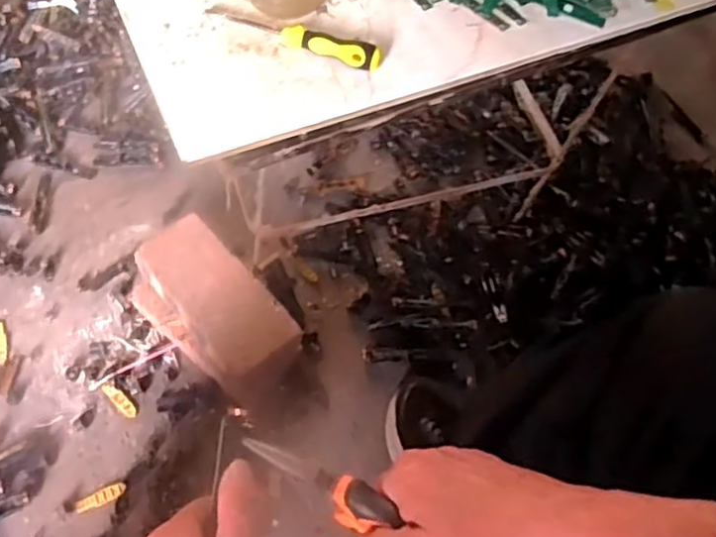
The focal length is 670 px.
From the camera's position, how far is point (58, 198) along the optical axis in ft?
3.02

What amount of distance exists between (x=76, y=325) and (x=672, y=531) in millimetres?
748

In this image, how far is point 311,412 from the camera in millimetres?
851

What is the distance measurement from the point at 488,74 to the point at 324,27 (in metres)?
0.15

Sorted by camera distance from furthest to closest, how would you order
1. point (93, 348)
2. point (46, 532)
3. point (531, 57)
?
point (93, 348) > point (46, 532) > point (531, 57)

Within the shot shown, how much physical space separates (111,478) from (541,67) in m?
0.64

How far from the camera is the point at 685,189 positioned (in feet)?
2.85

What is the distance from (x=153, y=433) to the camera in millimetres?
815

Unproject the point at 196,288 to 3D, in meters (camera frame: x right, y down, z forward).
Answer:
(-0.202, 0.024, 0.813)

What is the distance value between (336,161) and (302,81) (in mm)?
508

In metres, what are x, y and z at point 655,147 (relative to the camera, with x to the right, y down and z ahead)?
(0.442, -0.190, 1.087)

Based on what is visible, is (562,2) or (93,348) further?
(93,348)

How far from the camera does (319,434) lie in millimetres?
842

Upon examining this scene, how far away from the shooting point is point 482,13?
1.963ft

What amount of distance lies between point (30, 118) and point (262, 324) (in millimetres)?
514

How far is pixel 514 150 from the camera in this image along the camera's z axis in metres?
1.05

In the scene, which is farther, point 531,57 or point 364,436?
point 364,436

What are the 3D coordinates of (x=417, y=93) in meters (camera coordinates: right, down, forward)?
(0.046, -0.145, 0.555)

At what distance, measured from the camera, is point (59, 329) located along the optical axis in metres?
0.85

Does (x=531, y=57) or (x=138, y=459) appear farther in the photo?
(x=138, y=459)

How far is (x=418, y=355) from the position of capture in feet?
2.94

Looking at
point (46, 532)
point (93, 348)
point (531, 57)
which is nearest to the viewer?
point (531, 57)

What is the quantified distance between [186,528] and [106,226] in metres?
0.66
